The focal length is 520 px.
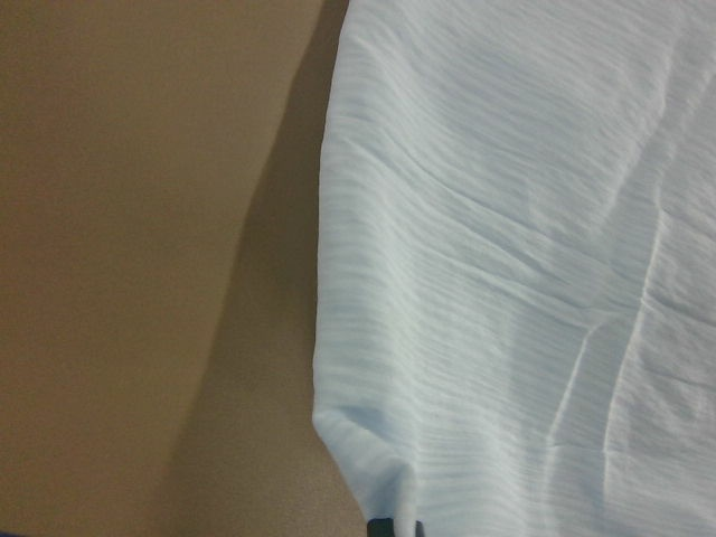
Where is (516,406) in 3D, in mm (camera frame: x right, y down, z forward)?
(75, 64, 247)

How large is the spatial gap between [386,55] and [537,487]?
0.694 feet

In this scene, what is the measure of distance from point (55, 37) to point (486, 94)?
0.177 metres

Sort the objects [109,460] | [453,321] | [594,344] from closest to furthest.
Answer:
[109,460] → [453,321] → [594,344]

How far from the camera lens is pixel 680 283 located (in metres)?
0.269

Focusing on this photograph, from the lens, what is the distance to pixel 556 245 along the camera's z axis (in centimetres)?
25.1

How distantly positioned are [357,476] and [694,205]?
0.750ft

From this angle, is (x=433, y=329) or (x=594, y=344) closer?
(x=433, y=329)

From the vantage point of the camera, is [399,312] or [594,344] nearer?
[399,312]

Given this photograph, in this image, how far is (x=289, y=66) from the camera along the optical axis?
215 millimetres

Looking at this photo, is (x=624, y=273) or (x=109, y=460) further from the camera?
(x=624, y=273)

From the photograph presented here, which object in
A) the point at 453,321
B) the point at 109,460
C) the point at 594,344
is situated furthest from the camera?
the point at 594,344

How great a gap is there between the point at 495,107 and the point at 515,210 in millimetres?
48

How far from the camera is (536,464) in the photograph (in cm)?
25.0

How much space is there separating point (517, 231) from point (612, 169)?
61 millimetres

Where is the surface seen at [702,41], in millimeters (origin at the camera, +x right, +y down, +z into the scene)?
(177, -119, 266)

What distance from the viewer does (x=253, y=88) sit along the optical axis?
211mm

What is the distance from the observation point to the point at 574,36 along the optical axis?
24.8 centimetres

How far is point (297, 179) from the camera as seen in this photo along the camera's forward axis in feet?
0.713

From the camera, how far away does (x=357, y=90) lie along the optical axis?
0.222 metres

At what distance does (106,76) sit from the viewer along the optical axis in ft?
0.648

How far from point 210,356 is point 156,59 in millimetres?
119

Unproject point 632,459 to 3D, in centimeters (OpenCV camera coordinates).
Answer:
(14.0, 9.6, 26.6)
